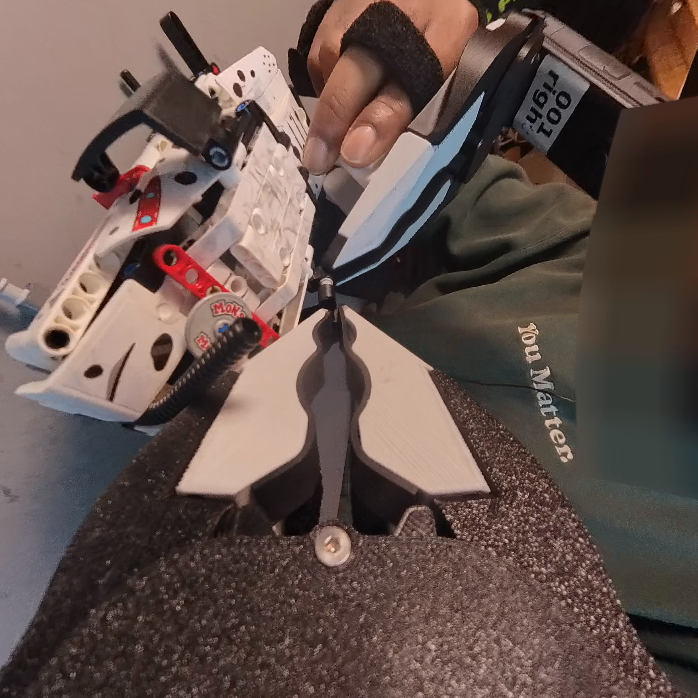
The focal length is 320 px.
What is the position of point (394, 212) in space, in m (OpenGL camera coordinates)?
(0.019, 0.059, -0.139)

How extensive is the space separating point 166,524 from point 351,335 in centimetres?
7.7

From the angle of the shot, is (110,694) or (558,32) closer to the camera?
(110,694)

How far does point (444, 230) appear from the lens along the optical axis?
0.418 meters

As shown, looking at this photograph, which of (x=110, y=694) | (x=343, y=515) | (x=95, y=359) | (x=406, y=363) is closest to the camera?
(x=110, y=694)

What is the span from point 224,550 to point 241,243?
84 millimetres

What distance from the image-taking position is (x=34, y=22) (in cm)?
12.2

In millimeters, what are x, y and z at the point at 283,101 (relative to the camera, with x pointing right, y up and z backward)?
(-31, 116, -147)

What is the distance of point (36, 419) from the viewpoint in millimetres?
122

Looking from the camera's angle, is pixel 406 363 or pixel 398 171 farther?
pixel 398 171

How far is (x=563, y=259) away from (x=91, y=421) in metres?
0.423

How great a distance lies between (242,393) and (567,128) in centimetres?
21.8

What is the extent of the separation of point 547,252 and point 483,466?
0.369 metres

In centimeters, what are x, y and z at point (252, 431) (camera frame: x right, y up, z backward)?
(-2.3, -2.0, -7.7)

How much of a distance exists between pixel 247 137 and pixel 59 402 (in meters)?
0.103

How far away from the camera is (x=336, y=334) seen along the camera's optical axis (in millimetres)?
137

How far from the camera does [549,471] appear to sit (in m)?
0.275

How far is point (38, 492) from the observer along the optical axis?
0.400ft

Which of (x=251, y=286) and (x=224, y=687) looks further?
(x=251, y=286)

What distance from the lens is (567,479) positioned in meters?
0.270

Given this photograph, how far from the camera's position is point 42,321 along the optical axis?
7.4 centimetres

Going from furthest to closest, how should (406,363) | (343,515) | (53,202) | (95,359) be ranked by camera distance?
(343,515) > (53,202) > (406,363) > (95,359)

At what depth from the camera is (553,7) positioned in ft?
2.461
